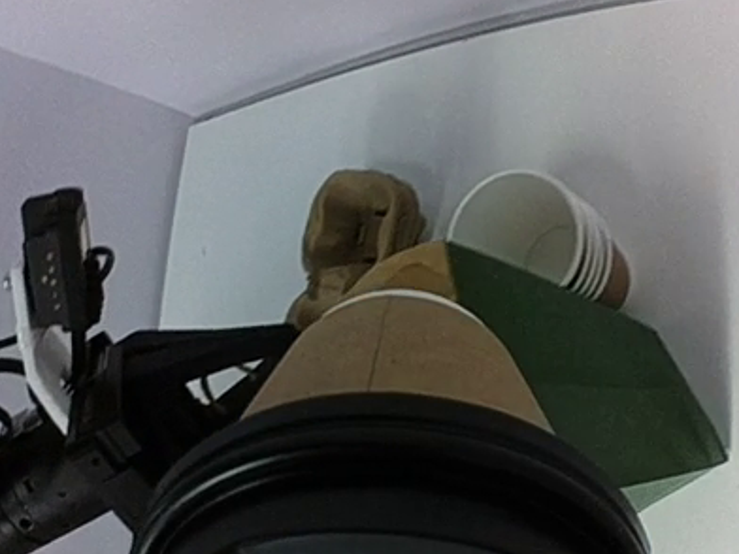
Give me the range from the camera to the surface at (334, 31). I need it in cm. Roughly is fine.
68 cm.
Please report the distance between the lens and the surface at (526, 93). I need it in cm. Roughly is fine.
55 cm.
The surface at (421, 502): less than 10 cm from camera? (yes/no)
Yes.
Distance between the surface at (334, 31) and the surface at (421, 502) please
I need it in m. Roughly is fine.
0.68 m.
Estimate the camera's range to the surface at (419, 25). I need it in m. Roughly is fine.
0.65 m.
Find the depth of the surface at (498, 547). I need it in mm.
71 mm.
